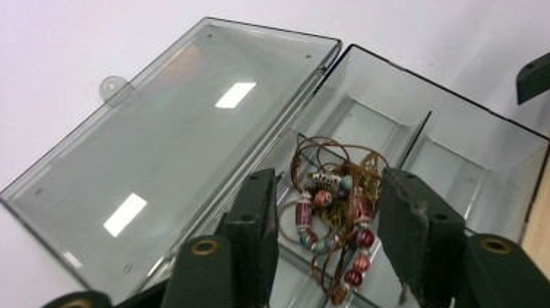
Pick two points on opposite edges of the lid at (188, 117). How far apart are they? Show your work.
Real size ≈ 21.5 cm
Opposite edges: (59, 257), (270, 29)
Size in pixels = √((270 - 59)² + (257 - 29)²) = 311 px
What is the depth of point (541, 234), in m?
0.208
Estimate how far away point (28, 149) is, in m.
0.201
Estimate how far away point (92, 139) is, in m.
0.207
